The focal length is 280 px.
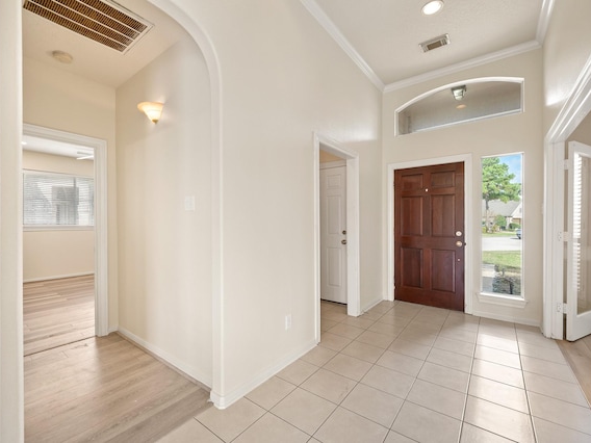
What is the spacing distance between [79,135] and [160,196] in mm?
1311

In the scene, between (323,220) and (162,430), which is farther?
(323,220)

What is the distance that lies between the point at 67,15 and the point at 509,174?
4.87 m

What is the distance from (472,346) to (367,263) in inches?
59.5

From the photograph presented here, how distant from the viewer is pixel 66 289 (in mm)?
5101

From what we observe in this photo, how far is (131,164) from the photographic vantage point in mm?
2948

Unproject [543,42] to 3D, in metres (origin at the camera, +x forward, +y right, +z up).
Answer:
(3.29, 2.85, 2.07)

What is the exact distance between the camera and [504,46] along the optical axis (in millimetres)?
3506

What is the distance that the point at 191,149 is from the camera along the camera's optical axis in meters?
2.27

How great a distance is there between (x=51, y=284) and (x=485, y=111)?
8.24m

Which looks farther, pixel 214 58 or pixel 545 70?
pixel 545 70

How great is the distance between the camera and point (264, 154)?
2236mm

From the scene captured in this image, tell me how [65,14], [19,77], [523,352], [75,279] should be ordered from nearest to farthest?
1. [19,77]
2. [65,14]
3. [523,352]
4. [75,279]

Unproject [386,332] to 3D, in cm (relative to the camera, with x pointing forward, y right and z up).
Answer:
(319, 103, -126)

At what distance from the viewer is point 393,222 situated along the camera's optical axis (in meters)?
4.43

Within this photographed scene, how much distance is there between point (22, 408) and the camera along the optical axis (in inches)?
42.0

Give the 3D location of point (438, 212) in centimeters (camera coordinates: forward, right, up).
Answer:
(408, 206, 13)

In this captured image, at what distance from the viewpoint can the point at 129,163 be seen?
2977 mm

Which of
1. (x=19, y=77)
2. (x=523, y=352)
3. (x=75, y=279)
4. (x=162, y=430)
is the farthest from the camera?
(x=75, y=279)

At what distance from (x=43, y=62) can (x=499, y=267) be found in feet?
18.9

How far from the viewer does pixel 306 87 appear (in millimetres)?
2743

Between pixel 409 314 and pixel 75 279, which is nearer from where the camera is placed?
pixel 409 314

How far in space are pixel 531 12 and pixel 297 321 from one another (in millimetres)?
3926
